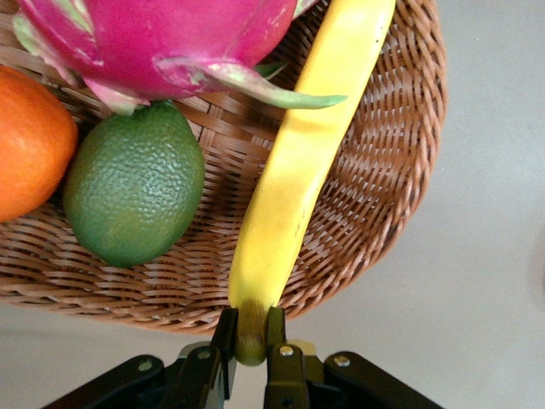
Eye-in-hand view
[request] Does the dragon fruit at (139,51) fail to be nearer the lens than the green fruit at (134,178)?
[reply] no
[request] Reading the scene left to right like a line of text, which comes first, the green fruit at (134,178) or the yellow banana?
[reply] the green fruit
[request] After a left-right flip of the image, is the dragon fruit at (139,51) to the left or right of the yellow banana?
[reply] right
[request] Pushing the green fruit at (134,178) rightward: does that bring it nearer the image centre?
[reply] yes
